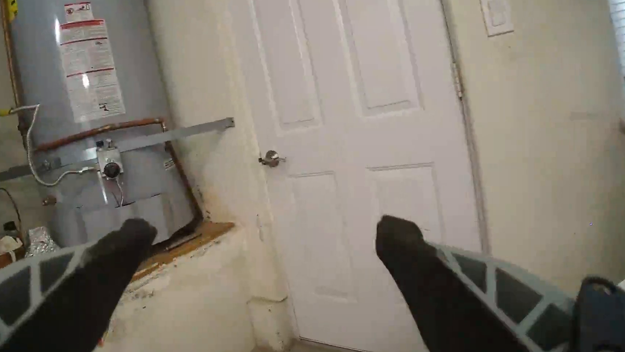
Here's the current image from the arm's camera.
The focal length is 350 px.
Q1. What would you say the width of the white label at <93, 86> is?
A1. 0.2 m

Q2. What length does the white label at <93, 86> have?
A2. 0.4 m

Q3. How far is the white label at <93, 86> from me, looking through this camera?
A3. 1.3 m

